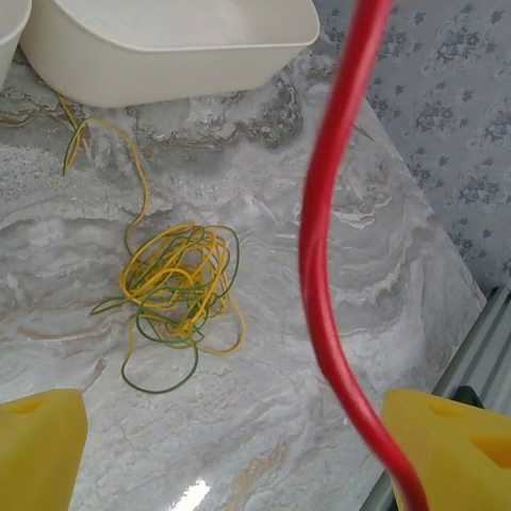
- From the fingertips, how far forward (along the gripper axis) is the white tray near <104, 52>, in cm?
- Along where the gripper points, the separation between its tips and the white tray near <104, 52> is 20.0 centimetres.
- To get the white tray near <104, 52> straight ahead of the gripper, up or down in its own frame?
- For pointing at the white tray near <104, 52>, the required vertical shift in gripper coordinates is up.
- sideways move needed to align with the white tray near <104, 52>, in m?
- The arm's lateral step to align the jaws with the white tray near <104, 52> is 0.075 metres left.
